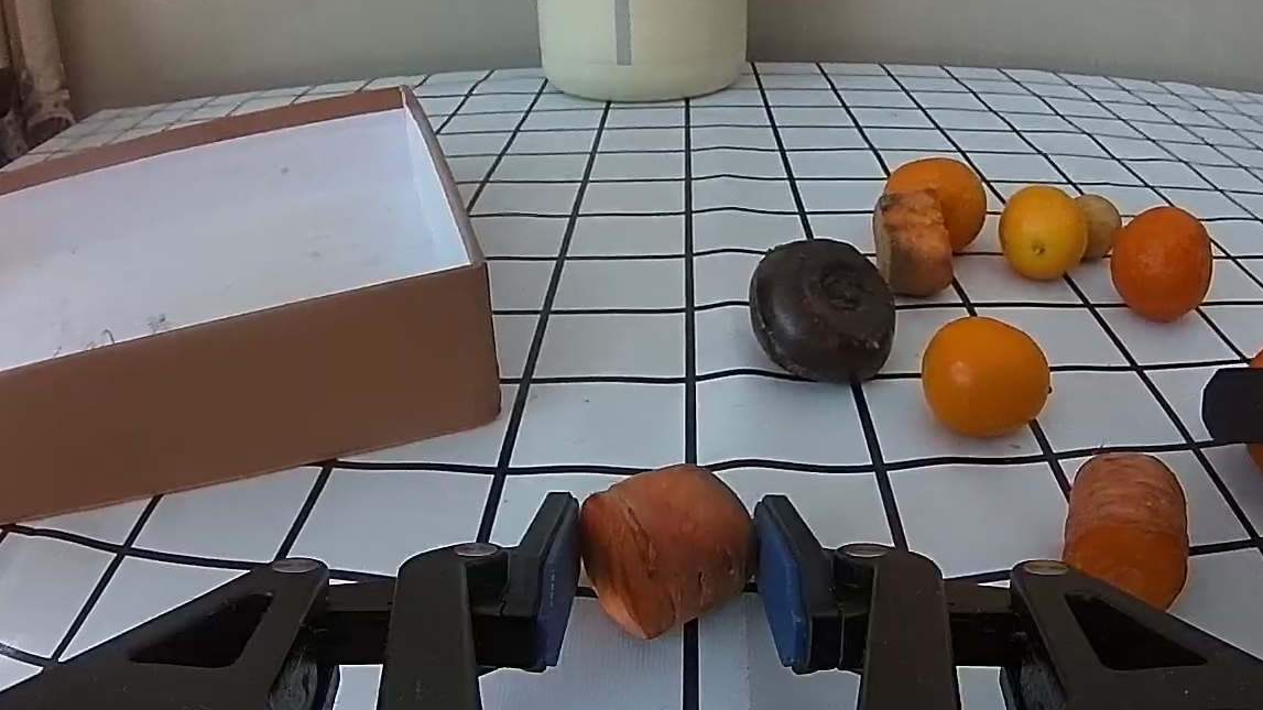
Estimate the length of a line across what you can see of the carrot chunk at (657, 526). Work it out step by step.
Physical size ~ 2.8 cm
Edges: (634, 475), (699, 616)
Size in the image = sqrt((699 - 634)**2 + (616 - 475)**2) = 155 px
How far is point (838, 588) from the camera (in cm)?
10.4
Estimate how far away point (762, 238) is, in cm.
31.7
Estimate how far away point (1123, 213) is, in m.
0.336
